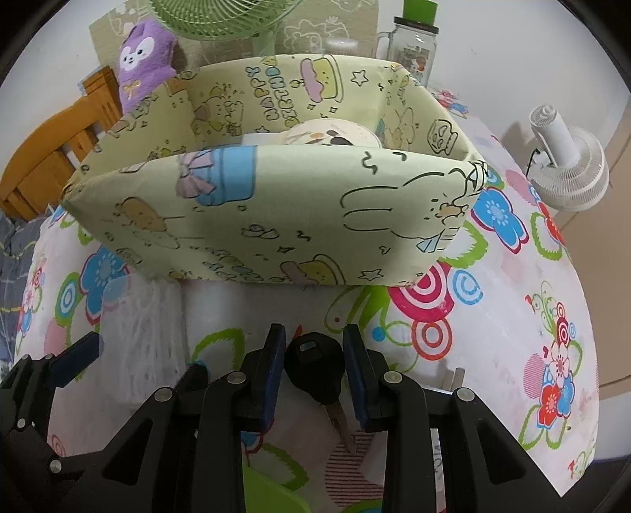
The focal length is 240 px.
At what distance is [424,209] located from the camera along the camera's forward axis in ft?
0.26

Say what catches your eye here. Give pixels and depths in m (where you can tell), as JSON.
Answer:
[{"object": "small white fan", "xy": [568, 174]}, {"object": "white charger block", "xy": [438, 446]}, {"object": "yellow cartoon-print fabric bin", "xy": [276, 213], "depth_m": 0.085}, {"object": "black-headed key", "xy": [314, 363], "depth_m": 0.112}]

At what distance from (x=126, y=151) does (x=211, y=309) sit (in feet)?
0.40

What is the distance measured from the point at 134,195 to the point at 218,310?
0.09 meters

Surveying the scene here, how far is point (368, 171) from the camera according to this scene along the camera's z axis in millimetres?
67

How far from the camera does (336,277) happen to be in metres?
0.13

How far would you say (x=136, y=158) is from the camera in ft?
0.39

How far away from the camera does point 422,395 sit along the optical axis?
6.4cm

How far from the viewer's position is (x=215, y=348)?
5.28 inches

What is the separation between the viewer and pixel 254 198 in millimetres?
77

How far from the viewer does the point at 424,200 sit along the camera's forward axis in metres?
0.08

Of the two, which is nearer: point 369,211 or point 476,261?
point 369,211

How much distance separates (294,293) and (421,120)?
0.420 ft

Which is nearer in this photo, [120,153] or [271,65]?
[120,153]

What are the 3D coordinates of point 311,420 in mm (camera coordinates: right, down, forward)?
(-1, 83, 116)

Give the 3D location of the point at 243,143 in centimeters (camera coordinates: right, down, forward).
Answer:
(-5.6, -10.1, 17.0)

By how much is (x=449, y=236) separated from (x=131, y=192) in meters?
0.13

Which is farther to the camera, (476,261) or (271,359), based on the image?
(476,261)
